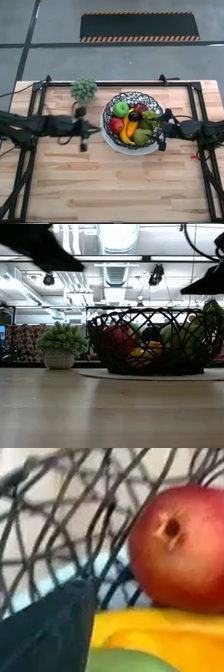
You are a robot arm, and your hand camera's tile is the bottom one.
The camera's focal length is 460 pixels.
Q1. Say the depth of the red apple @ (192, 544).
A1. Depth: 23.8 centimeters.

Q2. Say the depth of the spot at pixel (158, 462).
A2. Depth: 49.2 centimeters.

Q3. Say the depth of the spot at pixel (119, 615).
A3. Depth: 25.4 centimeters.

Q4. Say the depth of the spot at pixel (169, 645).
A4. Depth: 23.1 centimeters.

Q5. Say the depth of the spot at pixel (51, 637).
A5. Depth: 8.6 centimeters.

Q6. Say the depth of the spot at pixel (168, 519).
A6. Depth: 24.4 centimeters.

